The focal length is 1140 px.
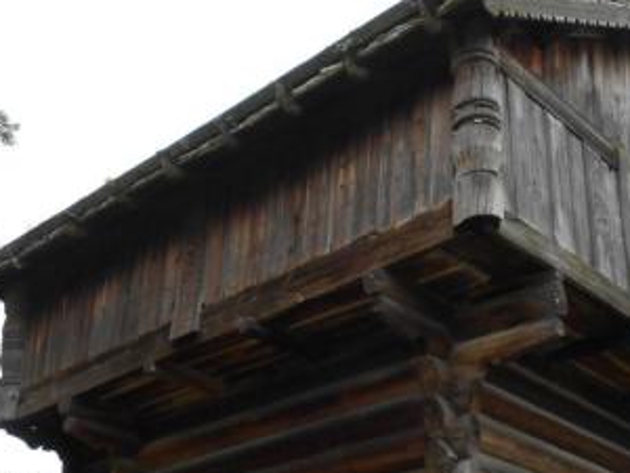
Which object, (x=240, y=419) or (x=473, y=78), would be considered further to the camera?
(x=240, y=419)

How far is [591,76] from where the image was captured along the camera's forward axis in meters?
9.93

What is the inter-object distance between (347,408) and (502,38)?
3.21 metres

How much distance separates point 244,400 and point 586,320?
10.8 ft

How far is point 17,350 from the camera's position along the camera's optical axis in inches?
482

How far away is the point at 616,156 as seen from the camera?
9719mm

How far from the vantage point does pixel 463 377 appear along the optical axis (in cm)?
847

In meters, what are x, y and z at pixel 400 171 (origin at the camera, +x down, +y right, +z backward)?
(-0.49, 0.64, -8.55)

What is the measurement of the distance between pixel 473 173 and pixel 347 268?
4.42 feet

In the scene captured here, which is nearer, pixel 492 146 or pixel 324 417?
pixel 492 146

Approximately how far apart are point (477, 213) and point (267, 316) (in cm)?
228

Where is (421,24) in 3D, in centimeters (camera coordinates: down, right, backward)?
(-150, 76, -814)

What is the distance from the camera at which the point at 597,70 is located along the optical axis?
10077 mm

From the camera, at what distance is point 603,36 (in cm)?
1022

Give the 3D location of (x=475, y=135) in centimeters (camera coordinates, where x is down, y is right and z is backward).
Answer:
(-70, 111, -784)

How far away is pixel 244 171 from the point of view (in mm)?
10130

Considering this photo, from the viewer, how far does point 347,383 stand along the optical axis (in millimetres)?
9397

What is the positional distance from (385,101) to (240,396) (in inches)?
125

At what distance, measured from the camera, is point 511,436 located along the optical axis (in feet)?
29.3

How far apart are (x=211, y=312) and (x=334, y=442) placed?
5.07 ft
